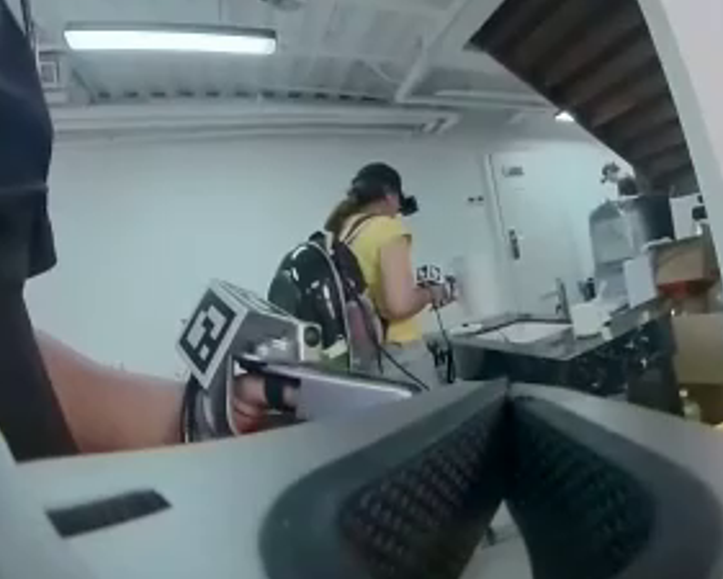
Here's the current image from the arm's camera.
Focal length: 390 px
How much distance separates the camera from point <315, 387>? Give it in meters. 0.265 meters or so.
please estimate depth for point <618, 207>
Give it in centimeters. 210.4 centimeters from the camera.
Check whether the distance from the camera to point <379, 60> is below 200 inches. yes
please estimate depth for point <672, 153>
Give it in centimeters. Somewhere near 225.5 centimeters.
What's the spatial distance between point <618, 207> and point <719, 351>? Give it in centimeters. My estimate is 146.5 centimeters.
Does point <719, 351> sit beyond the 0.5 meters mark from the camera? yes
